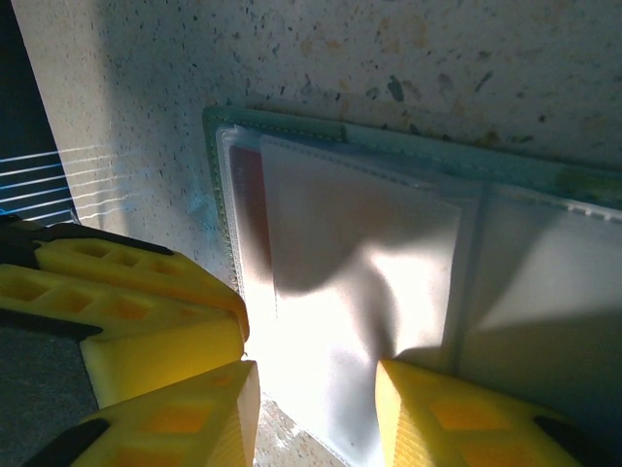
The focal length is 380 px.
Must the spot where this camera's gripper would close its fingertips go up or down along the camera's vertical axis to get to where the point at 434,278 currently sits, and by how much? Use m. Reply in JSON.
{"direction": "up", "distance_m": 0.027}

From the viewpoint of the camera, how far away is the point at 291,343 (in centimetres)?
12.4

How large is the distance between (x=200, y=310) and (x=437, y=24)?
0.273ft

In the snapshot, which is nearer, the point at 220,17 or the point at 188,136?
the point at 220,17

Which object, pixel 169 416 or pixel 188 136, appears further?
pixel 188 136

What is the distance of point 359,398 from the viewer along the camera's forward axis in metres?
0.11

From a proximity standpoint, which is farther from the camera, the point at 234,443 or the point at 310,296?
the point at 310,296

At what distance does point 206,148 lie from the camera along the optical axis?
146mm

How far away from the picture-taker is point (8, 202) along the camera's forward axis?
52.0 centimetres

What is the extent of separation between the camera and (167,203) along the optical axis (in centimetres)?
20.4

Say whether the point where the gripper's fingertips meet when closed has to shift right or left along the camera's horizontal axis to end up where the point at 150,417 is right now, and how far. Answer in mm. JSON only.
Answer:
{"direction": "left", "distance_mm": 30}

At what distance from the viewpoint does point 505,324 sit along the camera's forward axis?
2.62 inches

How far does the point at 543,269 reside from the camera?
0.192ft

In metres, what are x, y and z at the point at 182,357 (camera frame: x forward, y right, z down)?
(0.093, -0.032, 0.029)

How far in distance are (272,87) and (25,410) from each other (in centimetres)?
9.5

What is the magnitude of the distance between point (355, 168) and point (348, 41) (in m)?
0.03

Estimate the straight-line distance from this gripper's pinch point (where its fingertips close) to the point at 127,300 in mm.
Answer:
52

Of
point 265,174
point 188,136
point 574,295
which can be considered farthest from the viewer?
point 188,136

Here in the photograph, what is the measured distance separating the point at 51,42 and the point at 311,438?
0.36 metres

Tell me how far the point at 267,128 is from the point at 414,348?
7.0cm

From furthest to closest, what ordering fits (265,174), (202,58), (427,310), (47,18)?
1. (47,18)
2. (202,58)
3. (265,174)
4. (427,310)

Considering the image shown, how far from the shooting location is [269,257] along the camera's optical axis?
11.9 centimetres

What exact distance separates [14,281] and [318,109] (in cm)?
8.5

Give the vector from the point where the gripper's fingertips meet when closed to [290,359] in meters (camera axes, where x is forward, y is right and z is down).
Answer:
(0.036, -0.009, 0.007)

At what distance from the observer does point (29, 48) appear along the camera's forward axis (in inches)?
16.16

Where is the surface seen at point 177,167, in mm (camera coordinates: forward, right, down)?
(177, -63, -32)

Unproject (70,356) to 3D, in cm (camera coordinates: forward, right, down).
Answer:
(7.8, -5.0, 2.5)
